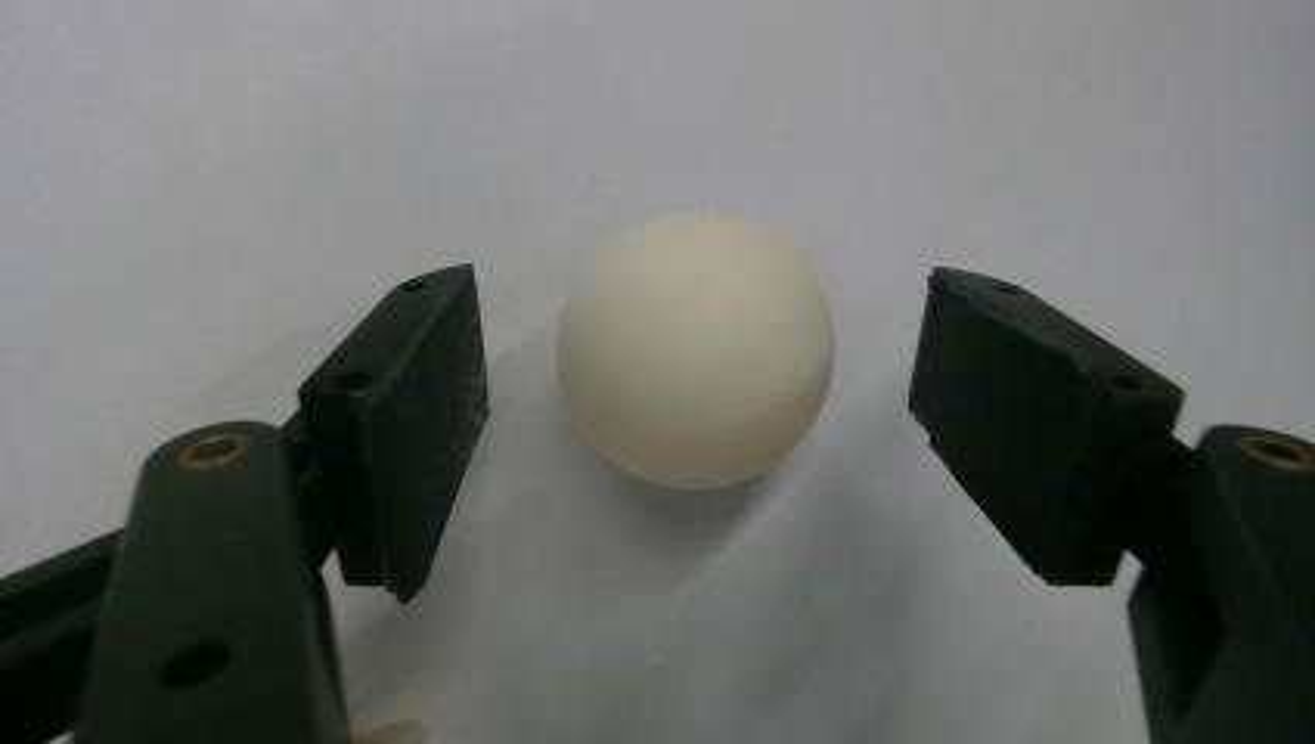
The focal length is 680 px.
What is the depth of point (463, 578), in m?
0.101
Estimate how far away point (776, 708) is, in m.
0.101
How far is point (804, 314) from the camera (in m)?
0.090
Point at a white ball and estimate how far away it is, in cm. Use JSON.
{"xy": [696, 339], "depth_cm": 8.4}
